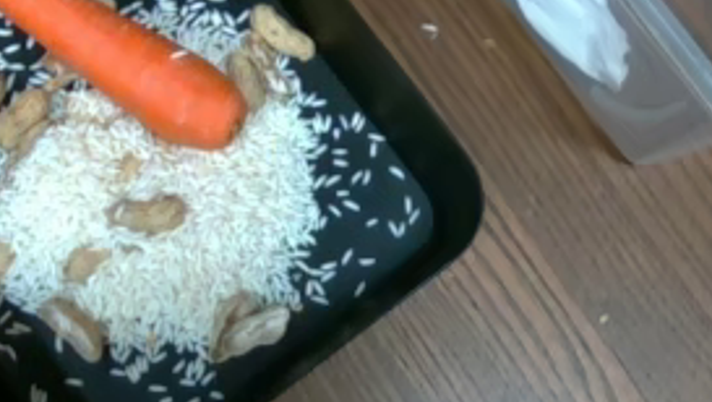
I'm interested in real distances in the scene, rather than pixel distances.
Report the point-to-point distance between the spot at <225, 377> and the spot at <204, 366>.
Answer:
0.9 centimeters.
i need the depth for the spot at <444, 293>
Answer:
32.3 centimeters.
Need depth of the spot at <282, 69> from the camera.
Answer:
32.8 centimeters.
Give me the range from the camera to the spot at <329, 340>.
Answer:
31.2 centimeters.
